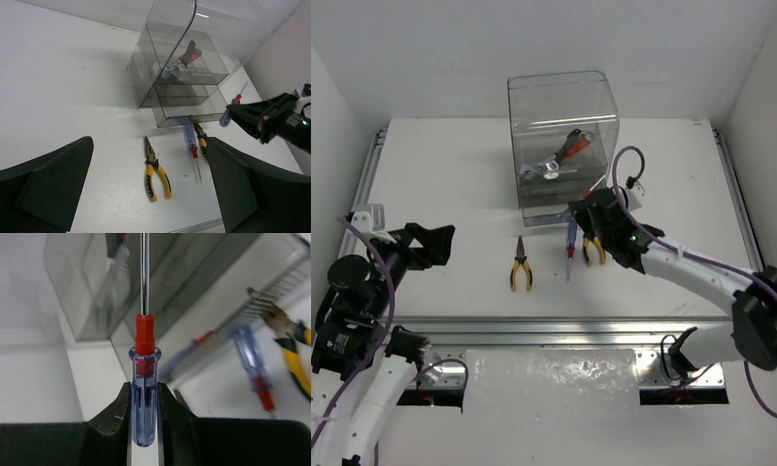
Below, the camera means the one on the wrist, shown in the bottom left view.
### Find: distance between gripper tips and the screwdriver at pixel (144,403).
roughly 0.6 inches

